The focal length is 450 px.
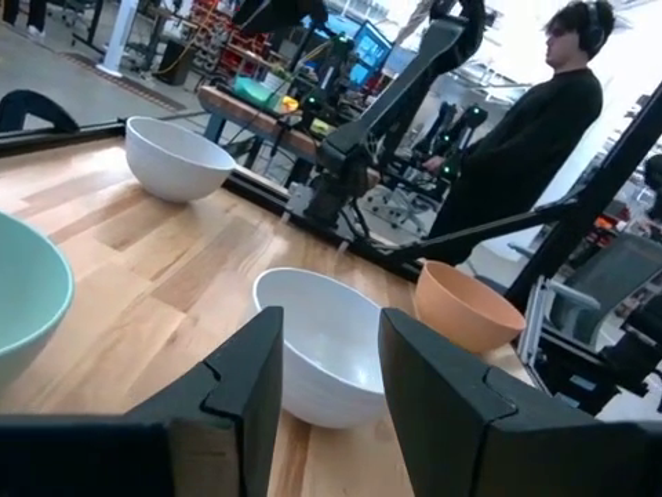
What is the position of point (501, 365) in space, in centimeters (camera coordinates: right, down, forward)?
(24.0, 16.6, 64.9)

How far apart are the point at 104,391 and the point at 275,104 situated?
186.0 cm

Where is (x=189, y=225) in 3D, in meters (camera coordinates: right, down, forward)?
(-0.180, -0.029, 0.555)

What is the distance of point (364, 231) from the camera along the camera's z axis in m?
0.79

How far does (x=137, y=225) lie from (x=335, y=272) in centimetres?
28.6

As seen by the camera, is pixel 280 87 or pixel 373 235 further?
pixel 280 87

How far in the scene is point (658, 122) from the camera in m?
0.65

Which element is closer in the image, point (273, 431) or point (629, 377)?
point (273, 431)

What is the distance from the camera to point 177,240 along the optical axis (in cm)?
50.5

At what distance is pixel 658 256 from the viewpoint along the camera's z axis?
6.621 feet

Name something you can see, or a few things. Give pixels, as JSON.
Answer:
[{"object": "person", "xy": [544, 126]}]

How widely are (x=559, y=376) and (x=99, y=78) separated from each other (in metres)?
5.17

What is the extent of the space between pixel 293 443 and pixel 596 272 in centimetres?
240.6

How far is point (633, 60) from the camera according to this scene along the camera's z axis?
3.81 metres

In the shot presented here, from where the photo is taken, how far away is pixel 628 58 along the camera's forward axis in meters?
3.82

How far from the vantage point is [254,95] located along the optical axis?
1.91 m

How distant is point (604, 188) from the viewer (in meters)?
0.70

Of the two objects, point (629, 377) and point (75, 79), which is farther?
point (75, 79)
